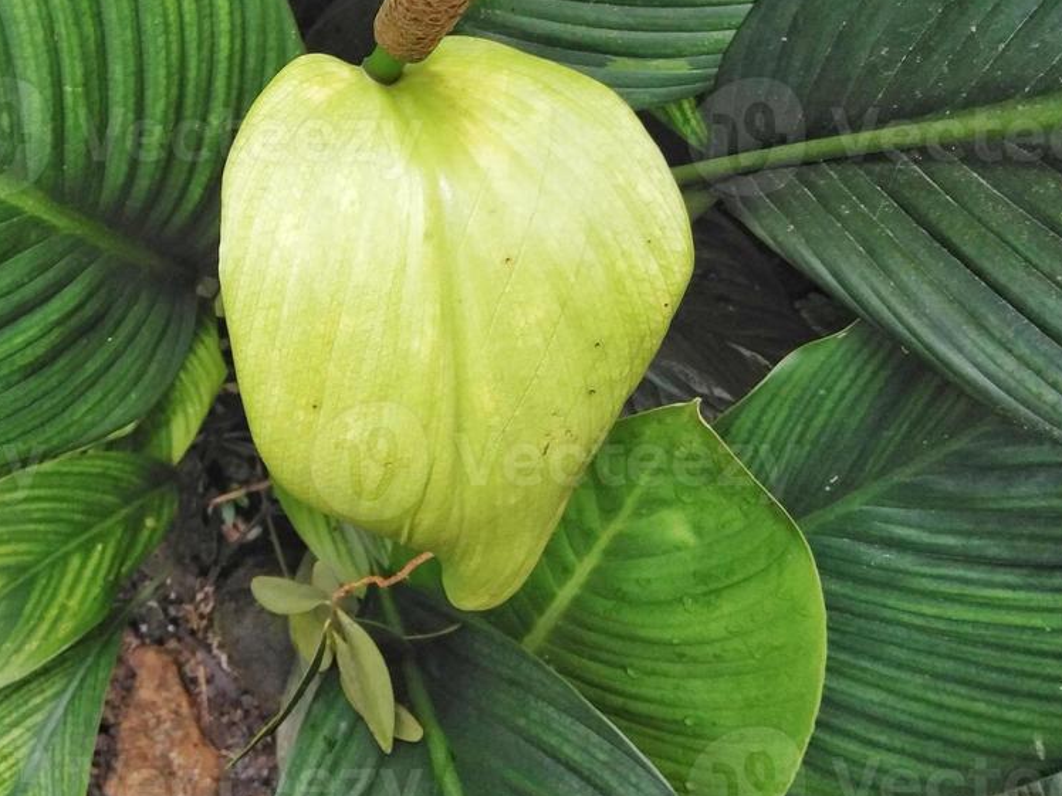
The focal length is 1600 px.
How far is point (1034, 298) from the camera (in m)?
0.499
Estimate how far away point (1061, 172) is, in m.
0.505
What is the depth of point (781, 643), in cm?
47.7
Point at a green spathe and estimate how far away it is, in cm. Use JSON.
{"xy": [445, 294], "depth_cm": 40.9}
